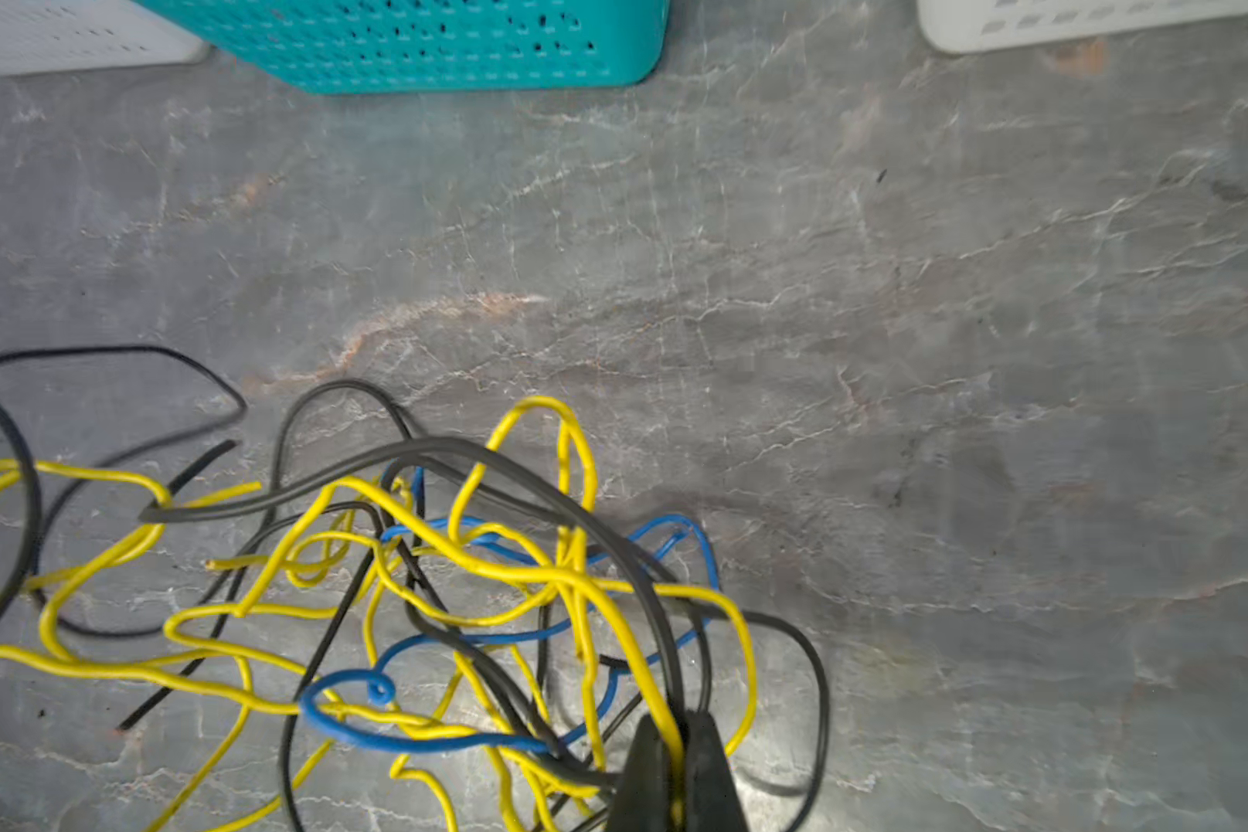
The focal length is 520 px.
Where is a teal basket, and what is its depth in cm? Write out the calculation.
Location: (335, 46)
Edges: (220, 46), (661, 46)
Apparent span = 661 - 220 = 441 px
Actual span: about 19.4 cm
Distance from the camera = focal length * actual span / apparent span = 520 * 19.4 / 441 = 22.9 cm
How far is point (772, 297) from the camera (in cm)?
20.1
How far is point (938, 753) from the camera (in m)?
0.169
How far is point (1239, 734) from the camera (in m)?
0.153
